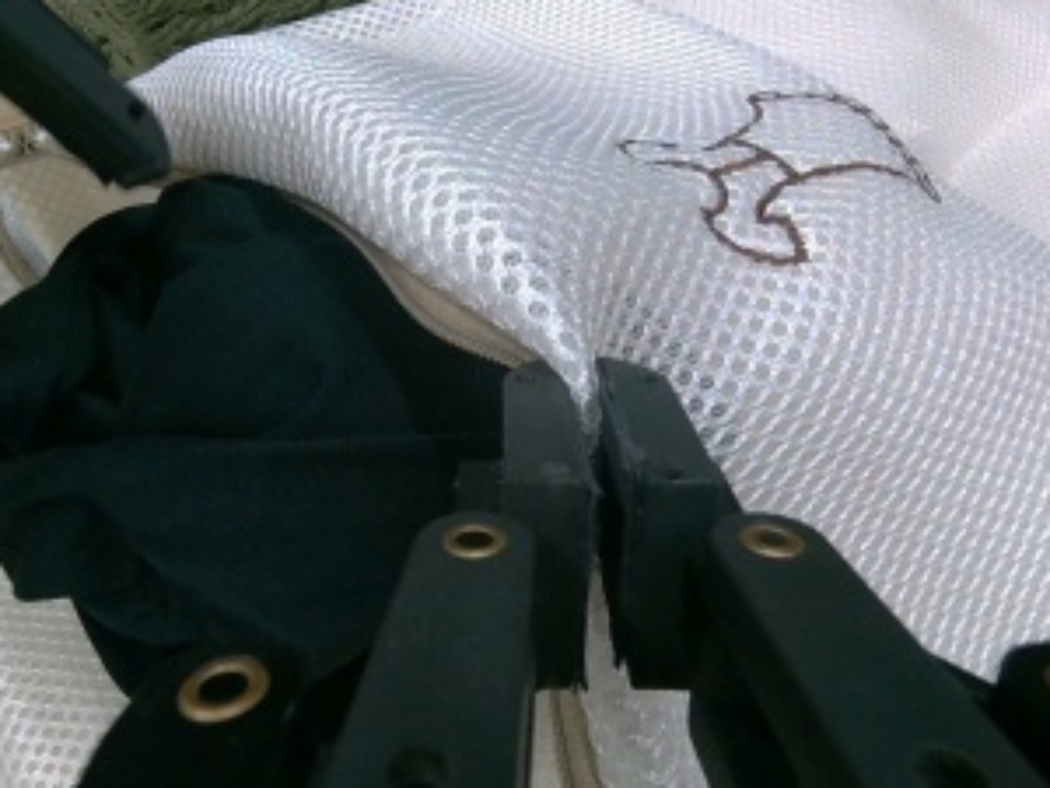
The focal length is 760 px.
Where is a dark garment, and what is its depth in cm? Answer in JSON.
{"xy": [229, 418], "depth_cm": 10.9}
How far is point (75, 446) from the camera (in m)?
0.111
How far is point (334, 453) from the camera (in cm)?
10.5
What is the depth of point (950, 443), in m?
0.159
